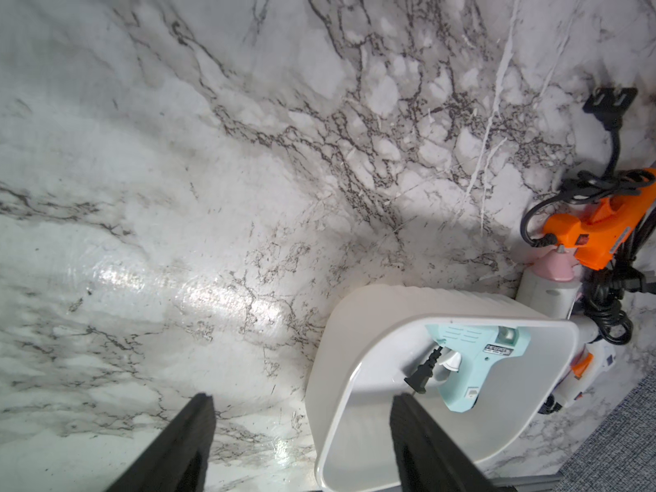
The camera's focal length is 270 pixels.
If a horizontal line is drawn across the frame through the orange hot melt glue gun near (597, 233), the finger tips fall below it.
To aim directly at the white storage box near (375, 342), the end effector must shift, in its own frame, down.
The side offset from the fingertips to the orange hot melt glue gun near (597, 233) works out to 29.1 cm to the right.
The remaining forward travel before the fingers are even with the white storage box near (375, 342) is 6.0 cm.
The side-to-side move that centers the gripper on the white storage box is 4.5 cm to the right.
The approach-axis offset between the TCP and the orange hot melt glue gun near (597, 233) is 18.4 cm.
